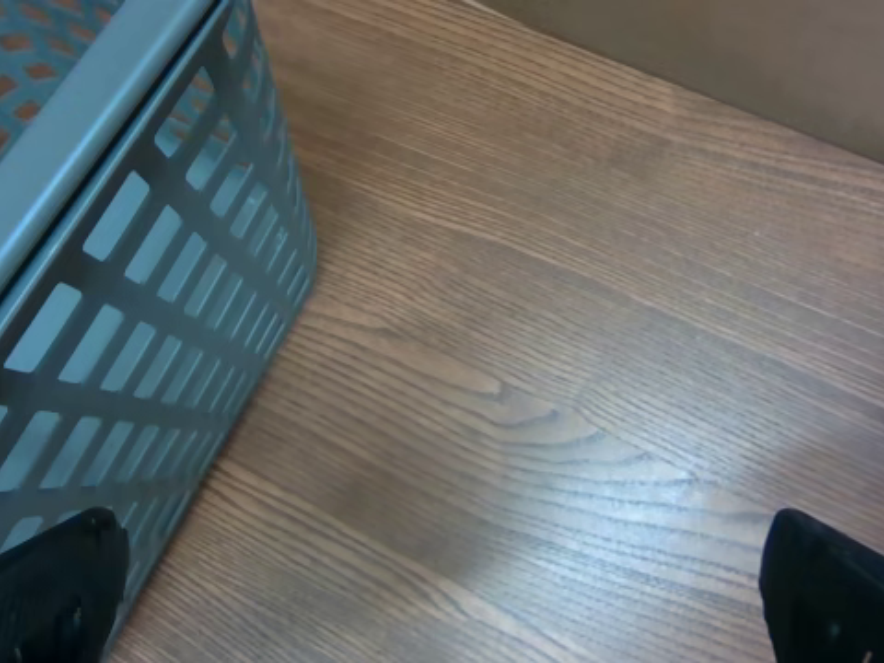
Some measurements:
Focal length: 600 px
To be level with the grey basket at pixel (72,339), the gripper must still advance 3 in.
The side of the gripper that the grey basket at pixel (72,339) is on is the left.
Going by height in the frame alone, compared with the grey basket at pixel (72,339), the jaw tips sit lower.
